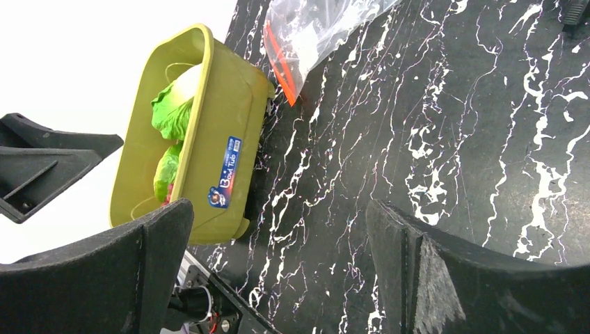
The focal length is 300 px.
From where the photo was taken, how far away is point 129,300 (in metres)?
0.087

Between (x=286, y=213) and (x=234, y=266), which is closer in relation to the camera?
(x=286, y=213)

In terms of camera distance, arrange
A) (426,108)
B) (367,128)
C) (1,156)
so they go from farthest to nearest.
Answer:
1. (367,128)
2. (426,108)
3. (1,156)

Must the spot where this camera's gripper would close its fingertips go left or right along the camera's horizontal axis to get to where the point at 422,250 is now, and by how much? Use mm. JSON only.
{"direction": "right", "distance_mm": 45}

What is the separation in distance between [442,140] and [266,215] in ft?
1.027

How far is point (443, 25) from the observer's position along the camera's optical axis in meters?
0.386

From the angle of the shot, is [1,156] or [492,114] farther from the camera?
[492,114]

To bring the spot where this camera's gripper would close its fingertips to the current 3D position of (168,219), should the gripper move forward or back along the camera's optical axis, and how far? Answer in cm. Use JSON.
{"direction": "back", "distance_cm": 3.3}

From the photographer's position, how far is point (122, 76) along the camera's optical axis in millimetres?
664

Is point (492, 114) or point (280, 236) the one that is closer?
point (492, 114)

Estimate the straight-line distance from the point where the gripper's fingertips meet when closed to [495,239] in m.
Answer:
0.267

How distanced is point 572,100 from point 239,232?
0.488 metres

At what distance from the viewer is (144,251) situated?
3.80 inches

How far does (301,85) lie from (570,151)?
0.356m

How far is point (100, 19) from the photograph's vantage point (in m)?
0.614

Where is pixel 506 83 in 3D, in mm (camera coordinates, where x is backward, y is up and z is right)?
(-325, 95, 230)

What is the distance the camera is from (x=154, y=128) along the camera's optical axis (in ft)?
2.143

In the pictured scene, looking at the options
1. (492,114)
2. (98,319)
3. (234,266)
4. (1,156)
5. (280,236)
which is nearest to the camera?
(98,319)

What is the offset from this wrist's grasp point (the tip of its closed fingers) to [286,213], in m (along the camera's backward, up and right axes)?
(-0.357, -0.055, -0.007)

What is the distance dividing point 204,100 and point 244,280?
32.0 centimetres

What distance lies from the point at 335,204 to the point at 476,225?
18.5 centimetres

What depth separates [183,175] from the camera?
1.412ft

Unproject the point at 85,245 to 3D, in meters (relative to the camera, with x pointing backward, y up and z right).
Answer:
(-0.086, -0.022, -0.061)

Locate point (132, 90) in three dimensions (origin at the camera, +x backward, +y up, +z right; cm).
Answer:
(-68.5, 18.1, -37.2)

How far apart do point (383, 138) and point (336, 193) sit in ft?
0.339

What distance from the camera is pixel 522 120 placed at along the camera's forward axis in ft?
1.011

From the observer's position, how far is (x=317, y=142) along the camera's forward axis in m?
0.492
